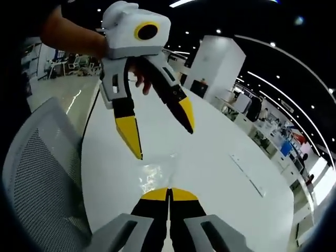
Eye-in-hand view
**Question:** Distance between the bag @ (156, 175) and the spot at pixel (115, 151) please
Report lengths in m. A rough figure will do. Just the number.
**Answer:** 0.13

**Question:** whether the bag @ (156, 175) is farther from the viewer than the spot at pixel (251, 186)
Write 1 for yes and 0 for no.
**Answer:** 0

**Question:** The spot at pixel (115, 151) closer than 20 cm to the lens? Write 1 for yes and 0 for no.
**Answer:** 0

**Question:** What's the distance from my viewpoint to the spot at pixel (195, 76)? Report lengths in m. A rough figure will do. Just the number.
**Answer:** 2.50

